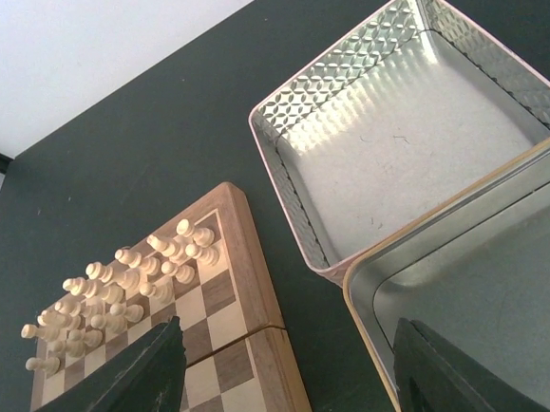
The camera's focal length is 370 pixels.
how far is pixel <95, 189> from pixel <372, 52> in real life
I need it in millimetres. Answer in a sentence.
Measured point to point, pixel <372, 52> and pixel <95, 189> are 413 mm apart.
From the camera's point of view, is pixel <236, 312> or pixel <95, 189> farther away? Answer in a sentence.
Between pixel <95, 189> and pixel <236, 312>, the greater distance from the camera belongs to pixel <95, 189>.
please estimate depth for pixel <67, 81>
I need it in millimetres. Answer in a sentence.
Seen from the camera, pixel <67, 81> lies at a depth of 652 mm.
What's the camera's distance to pixel <208, 402>? I need it in millimetres. Tell me briefly.
The camera is separated from pixel <208, 402> by 263 mm.
How far is pixel <372, 52> from where the picture was taken? I need it in millimetres. Answer in a sentence.
The distance from the camera to pixel <372, 52> comes out to 320 mm.
What's the 3D distance pixel <176, 102> to pixel <155, 187>? I need it in millimetres. Tell me briefly.
Going straight from pixel <176, 102> to pixel <155, 187> covers 131 mm.
Let me know the depth of pixel <155, 187>. I need it in millimetres. Tell me briefly.
The range from the camera to pixel <155, 187> is 448 mm.
I want to know how far pixel <208, 402> is from pixel <236, 312>. I need it in millimetres. Answer in a sentence.
Taking depth into account, pixel <208, 402> and pixel <236, 312> are 65 mm apart.
